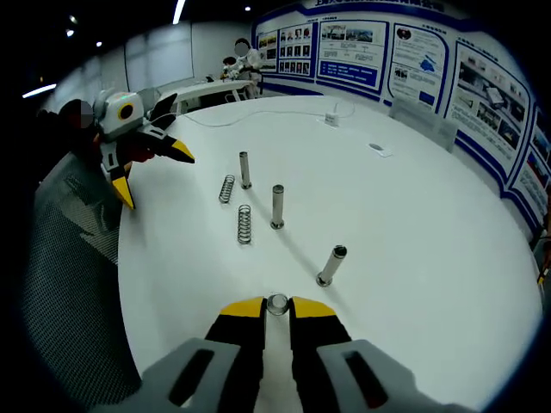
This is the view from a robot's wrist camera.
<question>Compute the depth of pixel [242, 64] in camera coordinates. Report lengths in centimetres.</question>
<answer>I'd say 183.7 centimetres.</answer>
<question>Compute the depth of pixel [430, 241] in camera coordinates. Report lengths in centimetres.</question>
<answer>I'd say 20.8 centimetres.</answer>
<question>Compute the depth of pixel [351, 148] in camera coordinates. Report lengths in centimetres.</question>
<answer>I'd say 40.0 centimetres.</answer>
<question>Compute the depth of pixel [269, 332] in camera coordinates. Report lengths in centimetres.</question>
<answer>I'd say 13.9 centimetres.</answer>
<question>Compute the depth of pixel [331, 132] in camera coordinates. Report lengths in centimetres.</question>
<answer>I'd say 46.6 centimetres.</answer>
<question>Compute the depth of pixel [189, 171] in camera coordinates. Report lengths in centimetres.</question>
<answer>I'd say 31.4 centimetres.</answer>
